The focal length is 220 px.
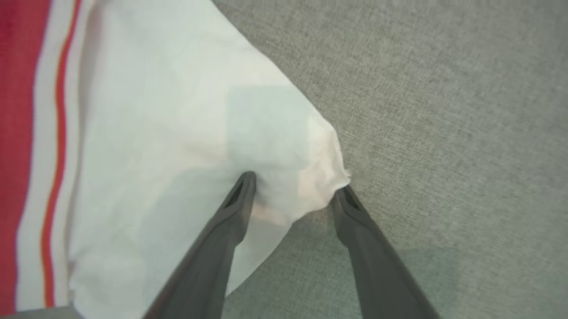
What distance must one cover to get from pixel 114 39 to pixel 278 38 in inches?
2.53

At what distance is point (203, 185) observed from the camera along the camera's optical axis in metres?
0.10

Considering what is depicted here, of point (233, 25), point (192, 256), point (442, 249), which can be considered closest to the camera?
point (192, 256)

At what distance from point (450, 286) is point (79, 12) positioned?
21.1 cm

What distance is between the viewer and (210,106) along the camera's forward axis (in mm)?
88

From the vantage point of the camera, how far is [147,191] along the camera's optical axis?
0.09 meters

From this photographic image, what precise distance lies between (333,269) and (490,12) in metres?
0.14

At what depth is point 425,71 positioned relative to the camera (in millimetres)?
93

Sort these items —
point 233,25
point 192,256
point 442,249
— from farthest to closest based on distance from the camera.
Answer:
point 442,249 → point 233,25 → point 192,256

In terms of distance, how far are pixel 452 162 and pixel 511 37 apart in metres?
0.06

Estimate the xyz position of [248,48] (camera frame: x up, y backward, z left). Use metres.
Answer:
(0.045, -0.086, 0.014)

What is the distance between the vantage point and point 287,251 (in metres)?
0.10

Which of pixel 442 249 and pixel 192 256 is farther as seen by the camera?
pixel 442 249

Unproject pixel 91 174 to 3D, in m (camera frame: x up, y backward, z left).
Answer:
(-0.006, -0.090, 0.082)

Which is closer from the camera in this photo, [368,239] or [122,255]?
[368,239]

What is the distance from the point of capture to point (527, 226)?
107 millimetres

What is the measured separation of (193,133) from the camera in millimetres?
90

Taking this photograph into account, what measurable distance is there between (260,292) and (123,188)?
0.08 m

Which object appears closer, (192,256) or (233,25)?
(192,256)

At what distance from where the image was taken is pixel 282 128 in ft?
0.29

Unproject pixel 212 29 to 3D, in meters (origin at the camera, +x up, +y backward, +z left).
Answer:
(0.052, -0.084, 0.028)

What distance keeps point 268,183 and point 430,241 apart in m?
0.08

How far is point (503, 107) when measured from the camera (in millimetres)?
97
